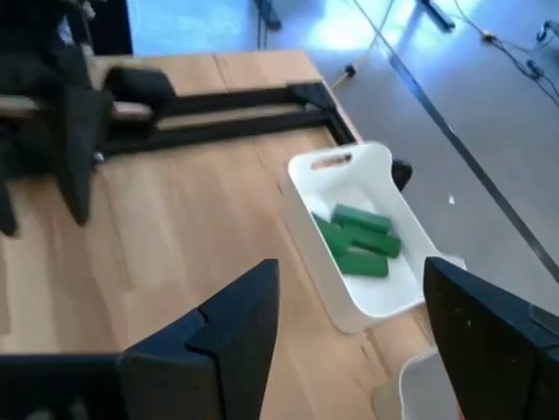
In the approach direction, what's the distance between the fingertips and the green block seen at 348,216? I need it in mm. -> About 334mm along the axis.
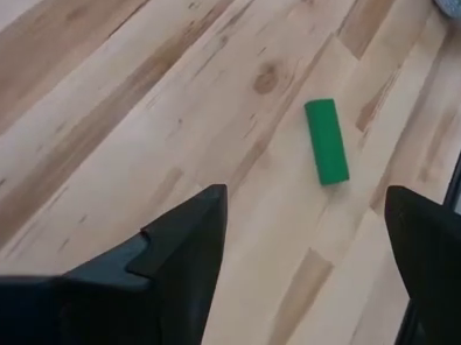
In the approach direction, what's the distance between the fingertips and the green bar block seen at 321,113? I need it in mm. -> About 231mm along the axis.
